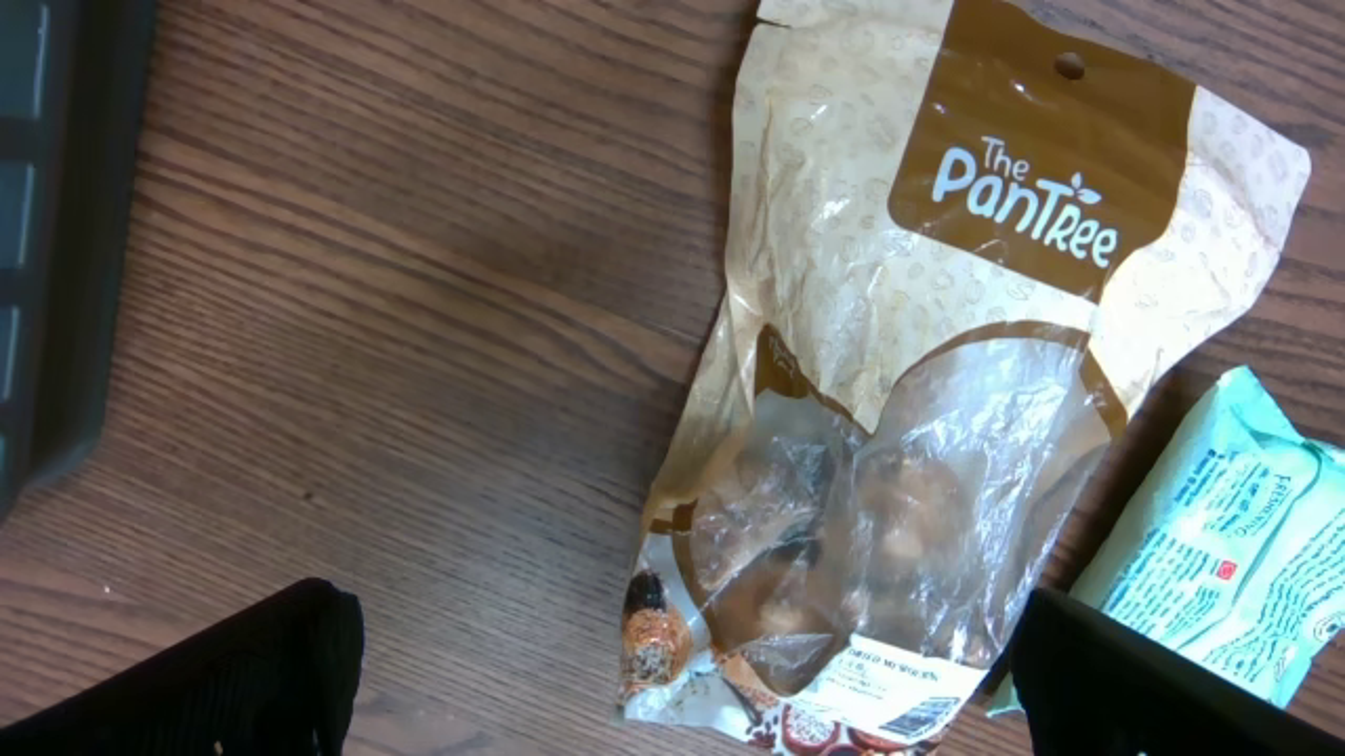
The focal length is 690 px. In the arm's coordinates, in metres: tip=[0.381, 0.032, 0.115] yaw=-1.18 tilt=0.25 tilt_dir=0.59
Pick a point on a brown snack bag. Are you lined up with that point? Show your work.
Brown snack bag: at (1011, 213)
Spot straight below the gripper: (690, 414)
Error right in the picture ≈ 0.075 m
Error up in the picture ≈ 0.059 m
Picture right, in the arm's axes = (cos(yaw), sin(yaw)) = (cos(-1.18), sin(-1.18)) = (0.381, -0.925)
Picture up, in the arm's axes = (-sin(yaw), cos(yaw)) = (0.925, 0.381)
Move = error right × picture right + error up × picture up = 0.075 × (0.381, -0.925) + 0.059 × (0.925, 0.381) = (0.083, -0.047) m
New position = tip + move = (0.381, 0.032) + (0.083, -0.047) = (0.464, -0.015) m
Distance to move = √(0.083² + (-0.047)²) = 0.095 m
Lined up (within 0.02 m)? 0.095 ≥ 0.02, so no
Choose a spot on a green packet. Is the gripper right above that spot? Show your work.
Green packet: at (1215, 570)
Spot straight below the gripper: (690, 414)
Error right in the picture ≈ 0.148 m
Error up in the picture ≈ -0.037 m
Picture right, in the arm's axes = (cos(yaw), sin(yaw)) = (cos(-1.18), sin(-1.18)) = (0.381, -0.925)
Picture up, in the arm's axes = (-sin(yaw), cos(yaw)) = (0.925, 0.381)
Move = error right × picture right + error up × picture up = 0.148 × (0.381, -0.925) + (-0.037) × (0.925, 0.381) = (0.022, -0.151) m
New position = tip + move = (0.381, 0.032) + (0.022, -0.151) = (0.403, -0.119) m
Distance to move = √(0.022² + (-0.151)²) = 0.153 m
Lined up (within 0.02 m)? 0.153 ≥ 0.02, so no
